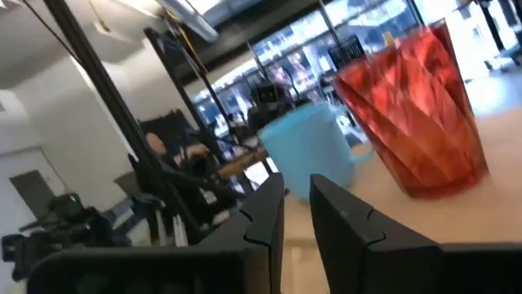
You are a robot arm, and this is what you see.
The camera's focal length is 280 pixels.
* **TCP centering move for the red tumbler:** right 0.080 metres / up 0.006 metres
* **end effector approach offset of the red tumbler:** 0.086 metres
